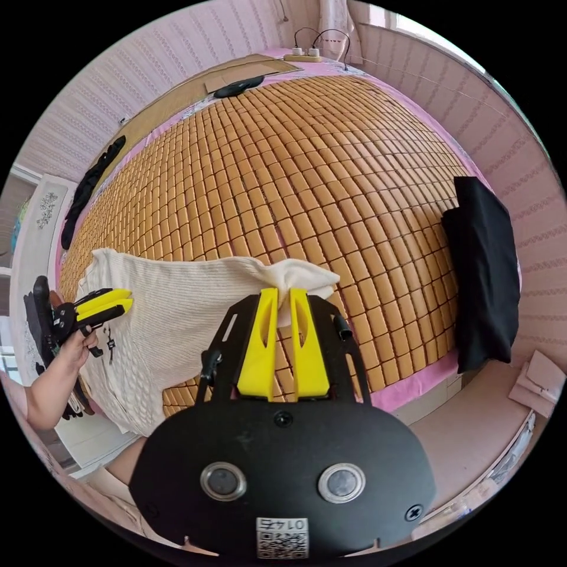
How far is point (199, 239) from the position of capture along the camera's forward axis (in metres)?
0.238

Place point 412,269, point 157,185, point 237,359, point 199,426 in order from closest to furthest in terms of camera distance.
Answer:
point 199,426 → point 237,359 → point 412,269 → point 157,185

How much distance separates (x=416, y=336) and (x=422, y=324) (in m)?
0.019

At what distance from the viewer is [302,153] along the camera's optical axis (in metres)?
0.226

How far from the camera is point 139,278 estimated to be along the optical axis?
9.65 inches

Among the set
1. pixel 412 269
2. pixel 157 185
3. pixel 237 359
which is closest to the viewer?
pixel 237 359

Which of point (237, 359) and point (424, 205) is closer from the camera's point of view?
point (237, 359)

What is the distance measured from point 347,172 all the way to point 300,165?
3.00 inches

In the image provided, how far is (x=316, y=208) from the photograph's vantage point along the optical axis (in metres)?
0.217

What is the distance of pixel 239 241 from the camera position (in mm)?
227

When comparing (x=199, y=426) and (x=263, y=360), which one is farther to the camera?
(x=263, y=360)

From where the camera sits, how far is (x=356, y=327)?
0.647 feet

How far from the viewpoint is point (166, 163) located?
0.275 metres

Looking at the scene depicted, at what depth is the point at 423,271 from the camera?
0.189 m

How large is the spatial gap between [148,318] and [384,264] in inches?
15.48

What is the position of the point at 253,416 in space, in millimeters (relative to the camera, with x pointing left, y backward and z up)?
(11, -44, -41)

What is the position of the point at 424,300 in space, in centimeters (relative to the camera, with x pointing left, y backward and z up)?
(-20.0, -18.7, -1.7)

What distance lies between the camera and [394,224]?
200mm

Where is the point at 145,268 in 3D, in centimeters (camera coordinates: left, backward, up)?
(26.3, -24.4, 3.9)

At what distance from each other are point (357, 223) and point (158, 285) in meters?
0.331

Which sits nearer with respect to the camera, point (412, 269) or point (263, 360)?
point (263, 360)

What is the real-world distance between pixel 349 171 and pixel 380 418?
29.9 centimetres

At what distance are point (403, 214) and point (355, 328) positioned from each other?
189 millimetres
